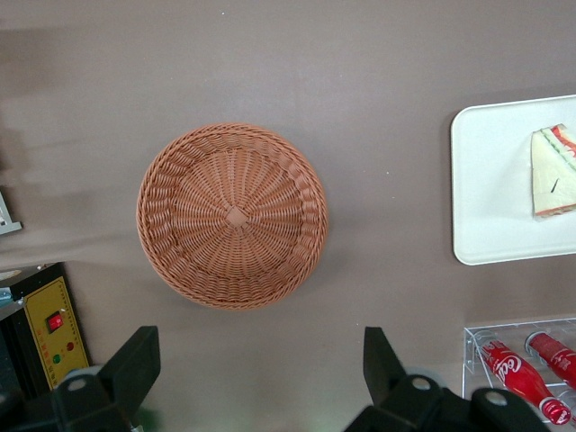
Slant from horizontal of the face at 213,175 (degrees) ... 1 deg
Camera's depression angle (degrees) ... 79 deg
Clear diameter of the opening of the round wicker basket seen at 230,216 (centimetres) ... 27.2 cm
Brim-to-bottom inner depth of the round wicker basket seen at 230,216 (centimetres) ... 4.5 cm
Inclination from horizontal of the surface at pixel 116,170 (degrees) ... 0 deg
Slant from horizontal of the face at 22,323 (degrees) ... 90 deg
